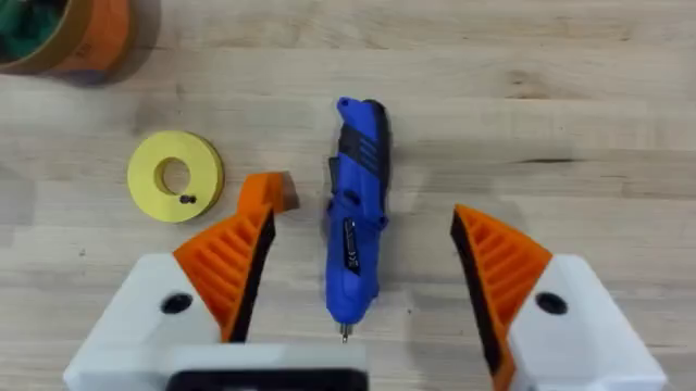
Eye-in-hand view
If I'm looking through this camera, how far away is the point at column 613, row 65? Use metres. ~0.370 metres
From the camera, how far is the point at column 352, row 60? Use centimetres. ~38.3 centimetres
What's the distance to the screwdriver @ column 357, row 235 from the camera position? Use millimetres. ~346 millimetres
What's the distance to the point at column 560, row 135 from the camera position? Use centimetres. ~37.5 centimetres
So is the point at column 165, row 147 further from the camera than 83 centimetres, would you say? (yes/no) no
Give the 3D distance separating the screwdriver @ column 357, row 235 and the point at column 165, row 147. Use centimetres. ~20.2 centimetres
